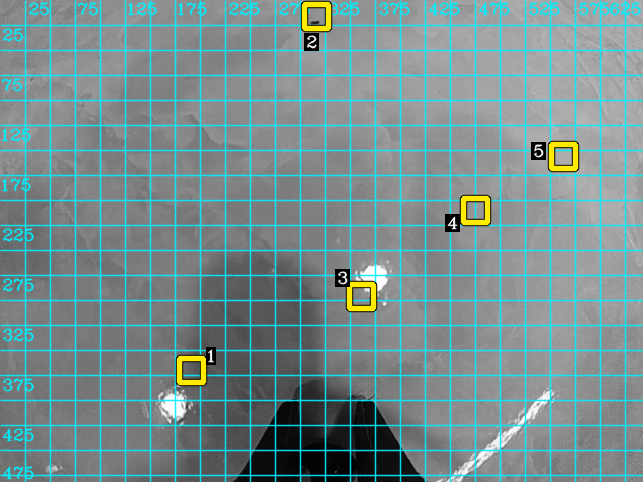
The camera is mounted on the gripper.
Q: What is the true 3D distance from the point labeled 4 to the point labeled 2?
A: Approximately 10.0 cm
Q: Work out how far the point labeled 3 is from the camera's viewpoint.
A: Approximately 10.3 cm
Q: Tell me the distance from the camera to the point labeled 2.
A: Approximately 12.2 cm
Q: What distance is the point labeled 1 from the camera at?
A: Approximately 9.8 cm
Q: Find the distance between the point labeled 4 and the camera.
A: Approximately 10.8 cm
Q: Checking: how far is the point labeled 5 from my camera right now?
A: Approximately 11.3 cm
